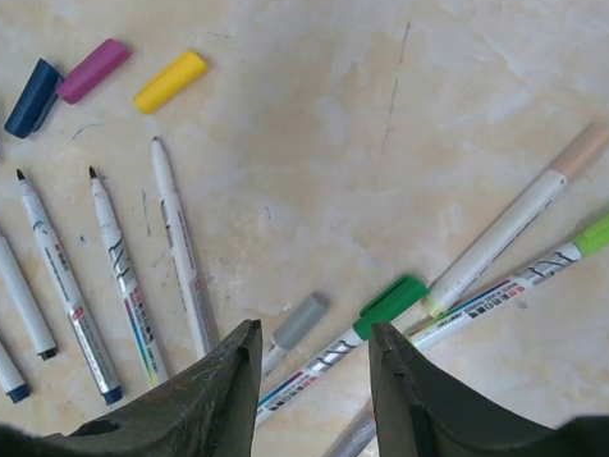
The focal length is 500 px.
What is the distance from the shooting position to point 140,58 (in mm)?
273

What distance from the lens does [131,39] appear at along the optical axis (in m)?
0.27

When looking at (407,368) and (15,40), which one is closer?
(407,368)

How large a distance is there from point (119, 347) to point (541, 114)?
25.4 cm

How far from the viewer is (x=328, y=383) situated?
0.863 feet

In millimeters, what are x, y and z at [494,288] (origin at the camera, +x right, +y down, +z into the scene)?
(95, 30, 244)

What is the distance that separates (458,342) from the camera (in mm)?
254

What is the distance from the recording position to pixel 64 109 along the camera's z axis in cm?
27.9

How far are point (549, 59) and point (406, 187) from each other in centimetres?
9.4

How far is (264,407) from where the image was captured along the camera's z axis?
0.846ft

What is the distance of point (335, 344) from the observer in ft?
0.83

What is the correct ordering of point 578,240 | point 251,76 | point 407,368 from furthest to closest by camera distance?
point 251,76 → point 578,240 → point 407,368

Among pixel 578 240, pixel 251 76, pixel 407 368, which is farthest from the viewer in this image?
pixel 251 76

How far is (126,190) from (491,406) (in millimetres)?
237

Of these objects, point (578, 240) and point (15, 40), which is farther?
point (15, 40)

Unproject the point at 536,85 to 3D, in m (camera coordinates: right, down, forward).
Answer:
(0.116, -0.071, 0.248)

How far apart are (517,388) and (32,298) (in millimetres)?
266

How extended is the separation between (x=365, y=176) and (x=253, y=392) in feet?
0.51

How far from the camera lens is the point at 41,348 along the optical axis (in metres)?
0.27

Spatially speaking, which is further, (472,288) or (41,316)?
(41,316)

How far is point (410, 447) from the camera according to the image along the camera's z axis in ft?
0.26

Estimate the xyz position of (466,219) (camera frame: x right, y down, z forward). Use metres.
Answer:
(0.083, -0.004, 0.253)

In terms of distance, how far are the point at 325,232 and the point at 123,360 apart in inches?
5.22
